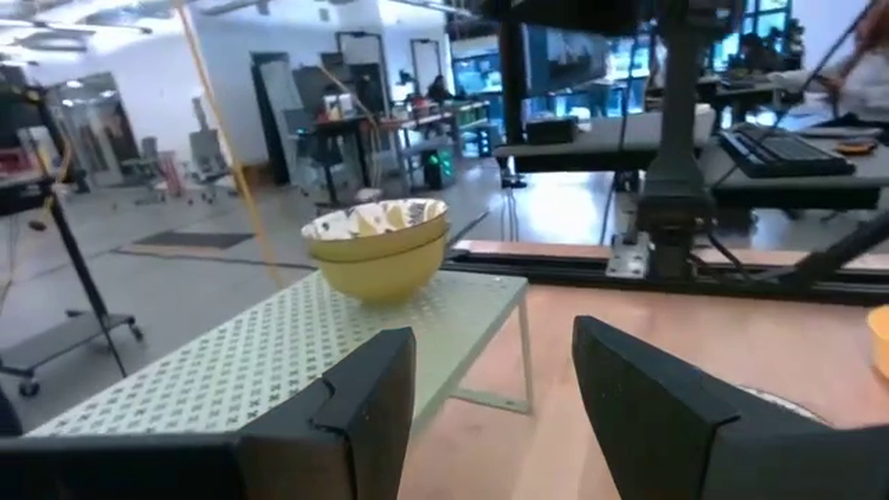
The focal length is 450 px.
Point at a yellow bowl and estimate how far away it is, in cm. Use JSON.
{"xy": [378, 279], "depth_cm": 32.9}
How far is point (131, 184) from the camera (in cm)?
504.2
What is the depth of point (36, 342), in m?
2.225
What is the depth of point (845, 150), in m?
0.861
